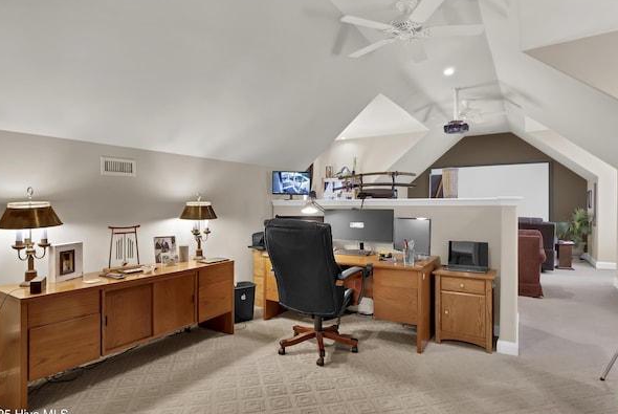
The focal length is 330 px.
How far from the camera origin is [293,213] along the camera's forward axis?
14.5 feet

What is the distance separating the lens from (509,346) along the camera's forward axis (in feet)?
9.27

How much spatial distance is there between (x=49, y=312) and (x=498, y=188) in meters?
8.90

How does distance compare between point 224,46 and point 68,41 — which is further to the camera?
point 224,46

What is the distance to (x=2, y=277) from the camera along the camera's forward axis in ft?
7.55

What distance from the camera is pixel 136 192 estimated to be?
3.09m

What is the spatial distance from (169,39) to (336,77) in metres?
1.89

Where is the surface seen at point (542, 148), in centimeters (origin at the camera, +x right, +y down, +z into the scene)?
(516, -130, 745)

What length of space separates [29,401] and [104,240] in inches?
47.5

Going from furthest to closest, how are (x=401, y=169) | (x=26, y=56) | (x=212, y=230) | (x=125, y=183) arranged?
(x=401, y=169) → (x=212, y=230) → (x=125, y=183) → (x=26, y=56)

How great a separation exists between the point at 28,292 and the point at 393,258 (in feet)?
9.24

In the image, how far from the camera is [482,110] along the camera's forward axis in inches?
240

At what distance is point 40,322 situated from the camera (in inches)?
80.7

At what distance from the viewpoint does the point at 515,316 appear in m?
2.84

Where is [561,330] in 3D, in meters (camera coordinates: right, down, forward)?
(2.56, 1.25, 3.38)

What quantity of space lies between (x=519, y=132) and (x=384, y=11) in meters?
6.11

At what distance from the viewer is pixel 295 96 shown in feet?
12.1

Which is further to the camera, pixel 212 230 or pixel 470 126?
pixel 470 126

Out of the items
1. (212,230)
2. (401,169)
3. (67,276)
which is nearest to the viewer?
(67,276)

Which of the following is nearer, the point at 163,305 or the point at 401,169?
the point at 163,305

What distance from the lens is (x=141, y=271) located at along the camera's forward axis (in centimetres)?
275

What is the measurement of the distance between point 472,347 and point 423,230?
111 cm

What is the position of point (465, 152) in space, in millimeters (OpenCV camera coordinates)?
(4045, -1405, 8678)
